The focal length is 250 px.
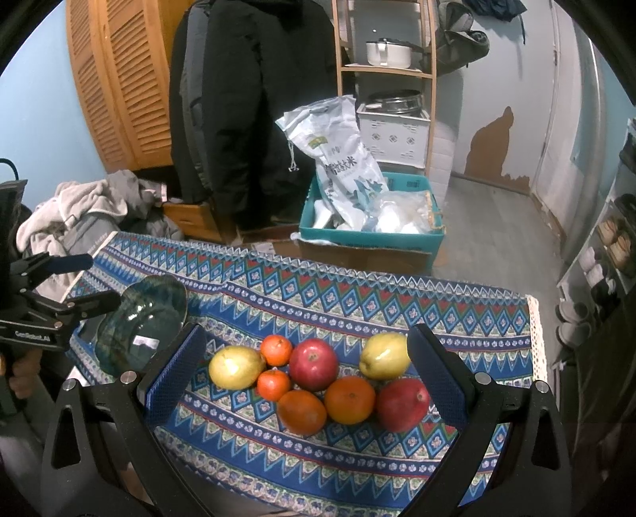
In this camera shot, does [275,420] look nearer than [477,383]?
No

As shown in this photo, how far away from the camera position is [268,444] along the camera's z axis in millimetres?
258

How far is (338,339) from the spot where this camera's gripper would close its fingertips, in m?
0.27

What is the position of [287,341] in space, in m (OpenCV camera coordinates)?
(-0.029, 0.120, 0.339)

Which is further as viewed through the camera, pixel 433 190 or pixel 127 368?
pixel 433 190

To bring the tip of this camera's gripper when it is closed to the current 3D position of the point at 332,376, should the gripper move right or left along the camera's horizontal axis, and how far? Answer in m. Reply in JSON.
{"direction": "right", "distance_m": 0.032}

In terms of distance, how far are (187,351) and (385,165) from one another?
2.573 ft

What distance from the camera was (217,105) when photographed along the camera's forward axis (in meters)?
0.51

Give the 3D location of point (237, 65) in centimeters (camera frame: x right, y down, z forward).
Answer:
(-17.9, -48.7, 46.4)

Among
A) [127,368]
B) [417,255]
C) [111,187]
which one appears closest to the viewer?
[127,368]

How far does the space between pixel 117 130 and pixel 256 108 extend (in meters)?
0.77

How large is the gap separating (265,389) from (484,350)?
34.9 cm

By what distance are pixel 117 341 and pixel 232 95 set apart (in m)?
0.64

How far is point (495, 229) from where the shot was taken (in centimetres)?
101.7

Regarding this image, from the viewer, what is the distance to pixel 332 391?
0.28 meters

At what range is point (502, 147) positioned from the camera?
1089mm

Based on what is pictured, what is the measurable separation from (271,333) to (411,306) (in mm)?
238

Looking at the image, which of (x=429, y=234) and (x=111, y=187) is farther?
(x=111, y=187)

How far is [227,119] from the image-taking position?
20.78 inches

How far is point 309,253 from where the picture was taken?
0.63 meters

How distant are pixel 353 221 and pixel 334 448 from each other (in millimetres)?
501

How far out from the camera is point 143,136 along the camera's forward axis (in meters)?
0.75

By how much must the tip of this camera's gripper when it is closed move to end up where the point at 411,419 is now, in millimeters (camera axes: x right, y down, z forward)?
(121, 154, 95)

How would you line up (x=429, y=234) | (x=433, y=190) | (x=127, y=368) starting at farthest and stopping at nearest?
(x=433, y=190), (x=429, y=234), (x=127, y=368)

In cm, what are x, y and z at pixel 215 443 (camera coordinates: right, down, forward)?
(-12.8, 25.9, 25.0)

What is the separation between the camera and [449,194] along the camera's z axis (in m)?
1.25

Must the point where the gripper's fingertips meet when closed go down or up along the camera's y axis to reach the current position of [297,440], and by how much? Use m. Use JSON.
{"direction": "down", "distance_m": 0.210}
